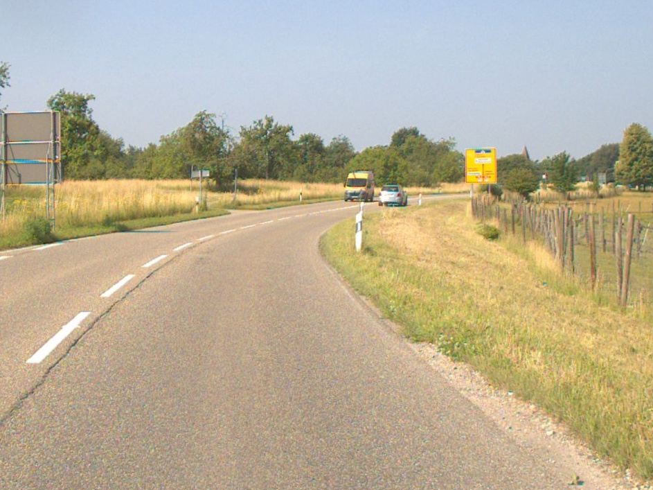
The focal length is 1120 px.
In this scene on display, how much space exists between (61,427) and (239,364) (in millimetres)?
2972

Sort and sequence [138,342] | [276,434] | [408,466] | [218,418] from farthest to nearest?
1. [138,342]
2. [218,418]
3. [276,434]
4. [408,466]

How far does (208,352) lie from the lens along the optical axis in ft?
34.3

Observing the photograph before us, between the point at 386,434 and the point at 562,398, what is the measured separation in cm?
141

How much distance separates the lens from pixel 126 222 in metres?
41.4

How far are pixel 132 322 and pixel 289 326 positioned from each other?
5.84ft

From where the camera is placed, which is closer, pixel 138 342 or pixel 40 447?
pixel 40 447

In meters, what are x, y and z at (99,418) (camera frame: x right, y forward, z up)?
(-1.51, 7.41, -1.10)

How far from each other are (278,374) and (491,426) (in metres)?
2.33

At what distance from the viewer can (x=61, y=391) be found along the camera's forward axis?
8.35 metres

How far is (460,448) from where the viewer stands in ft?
22.7

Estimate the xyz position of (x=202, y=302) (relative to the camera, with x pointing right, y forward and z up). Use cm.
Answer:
(-167, 1509, -74)

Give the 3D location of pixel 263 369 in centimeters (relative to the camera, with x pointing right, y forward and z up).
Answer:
(-54, 960, -102)

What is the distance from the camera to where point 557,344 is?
1142 centimetres

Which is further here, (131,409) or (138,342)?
(138,342)

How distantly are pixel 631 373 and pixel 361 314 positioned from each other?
473 centimetres

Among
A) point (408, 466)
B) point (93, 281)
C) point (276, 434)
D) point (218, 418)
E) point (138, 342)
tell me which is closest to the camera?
point (408, 466)

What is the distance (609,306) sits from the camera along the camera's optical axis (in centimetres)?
1885

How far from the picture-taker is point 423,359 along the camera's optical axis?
10.4 meters

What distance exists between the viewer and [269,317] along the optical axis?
44.1 feet

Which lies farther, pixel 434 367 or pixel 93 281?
pixel 93 281

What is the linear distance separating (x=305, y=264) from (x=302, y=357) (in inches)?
493

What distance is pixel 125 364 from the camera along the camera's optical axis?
9677mm
